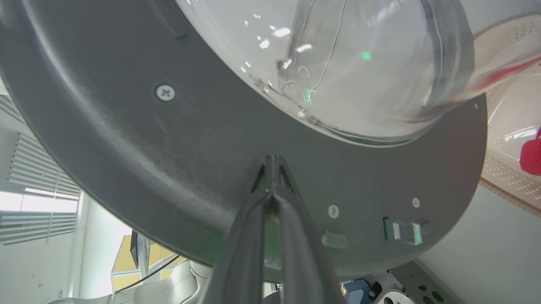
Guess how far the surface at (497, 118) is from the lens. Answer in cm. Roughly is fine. 40 cm
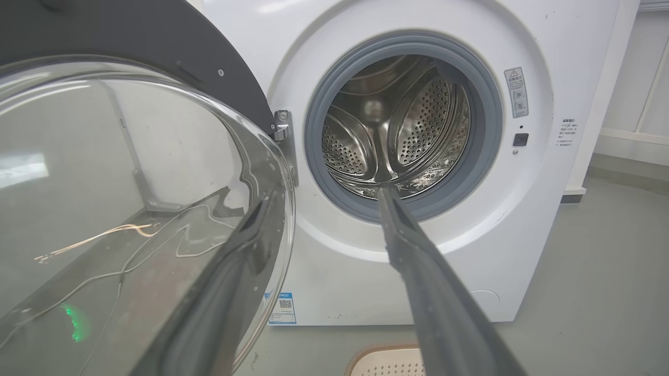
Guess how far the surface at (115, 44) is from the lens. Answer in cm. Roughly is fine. 19 cm
